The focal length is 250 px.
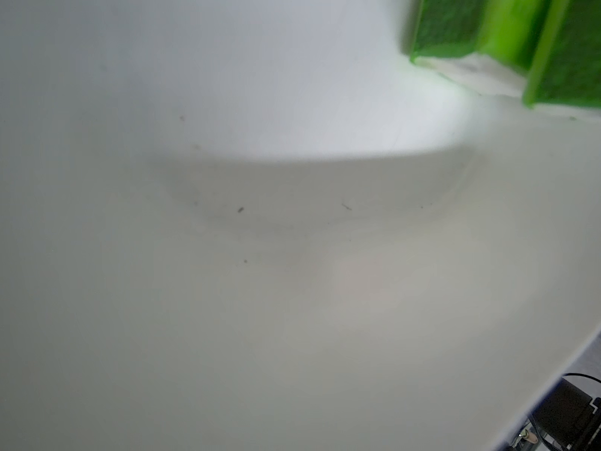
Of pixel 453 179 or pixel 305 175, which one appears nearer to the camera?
pixel 305 175

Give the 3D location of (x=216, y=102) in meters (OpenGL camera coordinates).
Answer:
(-0.019, 0.026, -0.057)

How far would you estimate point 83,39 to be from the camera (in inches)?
1.80

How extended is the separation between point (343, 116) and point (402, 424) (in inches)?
2.78

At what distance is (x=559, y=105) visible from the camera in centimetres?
5.7

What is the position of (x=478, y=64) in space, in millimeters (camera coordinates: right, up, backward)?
(47, 40, -65)

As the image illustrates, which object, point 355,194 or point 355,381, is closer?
point 355,381

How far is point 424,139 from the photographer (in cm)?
9.3

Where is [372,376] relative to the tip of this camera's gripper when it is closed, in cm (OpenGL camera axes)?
(1.2, 2.0, 4.1)

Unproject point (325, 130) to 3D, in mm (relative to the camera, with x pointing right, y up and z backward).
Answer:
(7, 26, -73)

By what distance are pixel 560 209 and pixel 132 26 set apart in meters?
0.14

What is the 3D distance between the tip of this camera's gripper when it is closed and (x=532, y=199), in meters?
0.11

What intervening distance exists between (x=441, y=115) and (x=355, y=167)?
0.135ft

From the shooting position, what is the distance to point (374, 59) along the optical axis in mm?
72

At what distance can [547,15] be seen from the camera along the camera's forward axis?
0.06 m

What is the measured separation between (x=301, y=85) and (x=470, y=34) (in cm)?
4.1

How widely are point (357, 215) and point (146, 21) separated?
0.07 meters

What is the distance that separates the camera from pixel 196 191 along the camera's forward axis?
0.06m

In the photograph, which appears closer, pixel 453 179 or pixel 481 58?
pixel 481 58

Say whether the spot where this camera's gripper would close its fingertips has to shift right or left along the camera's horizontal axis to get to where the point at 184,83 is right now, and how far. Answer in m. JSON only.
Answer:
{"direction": "left", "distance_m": 0.027}

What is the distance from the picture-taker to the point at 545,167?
0.312ft

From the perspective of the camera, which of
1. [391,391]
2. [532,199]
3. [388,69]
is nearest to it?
[391,391]

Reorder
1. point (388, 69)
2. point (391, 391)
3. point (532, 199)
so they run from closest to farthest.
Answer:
point (391, 391)
point (388, 69)
point (532, 199)

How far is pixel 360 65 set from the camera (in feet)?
0.23

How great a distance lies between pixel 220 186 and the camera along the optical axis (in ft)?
0.21

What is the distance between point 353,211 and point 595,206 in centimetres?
8.5
